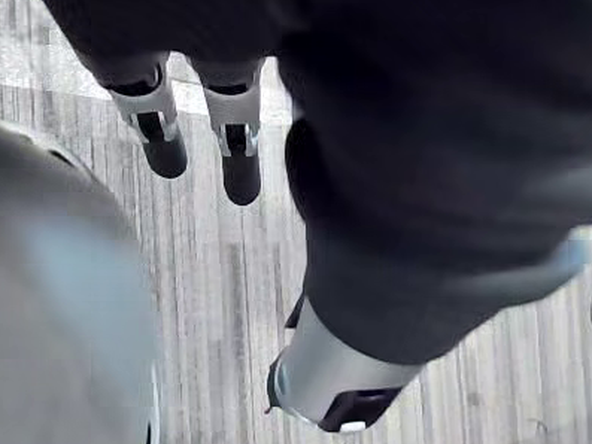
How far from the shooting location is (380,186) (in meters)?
0.06

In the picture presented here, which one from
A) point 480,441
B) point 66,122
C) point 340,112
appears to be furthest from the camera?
point 480,441

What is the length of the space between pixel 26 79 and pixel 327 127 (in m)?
0.60

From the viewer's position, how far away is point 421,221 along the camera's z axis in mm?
62

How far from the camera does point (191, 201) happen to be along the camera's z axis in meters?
0.67

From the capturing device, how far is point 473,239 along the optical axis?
2.41 inches

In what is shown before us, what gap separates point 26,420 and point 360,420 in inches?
3.21

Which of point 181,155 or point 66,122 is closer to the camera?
point 181,155

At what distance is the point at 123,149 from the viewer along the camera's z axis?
24.89 inches

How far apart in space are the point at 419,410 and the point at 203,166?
0.60 m

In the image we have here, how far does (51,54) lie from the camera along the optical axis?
0.56 meters

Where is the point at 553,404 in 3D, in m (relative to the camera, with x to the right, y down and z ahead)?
(0.599, 0.426, 1.037)

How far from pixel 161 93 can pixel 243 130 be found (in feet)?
0.11

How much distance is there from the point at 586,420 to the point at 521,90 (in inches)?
53.33

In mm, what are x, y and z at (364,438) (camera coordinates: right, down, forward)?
(121, 387, 785)

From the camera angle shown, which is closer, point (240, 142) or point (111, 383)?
point (111, 383)

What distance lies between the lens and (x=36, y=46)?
1.810 ft

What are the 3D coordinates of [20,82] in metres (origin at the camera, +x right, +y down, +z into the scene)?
(-0.319, -0.159, 0.540)

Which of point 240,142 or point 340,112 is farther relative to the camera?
point 240,142

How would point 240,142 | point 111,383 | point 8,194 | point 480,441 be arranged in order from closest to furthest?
point 8,194 → point 111,383 → point 240,142 → point 480,441

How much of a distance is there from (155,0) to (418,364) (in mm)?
86

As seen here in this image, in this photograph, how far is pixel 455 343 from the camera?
9.6 centimetres

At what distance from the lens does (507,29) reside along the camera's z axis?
44 millimetres
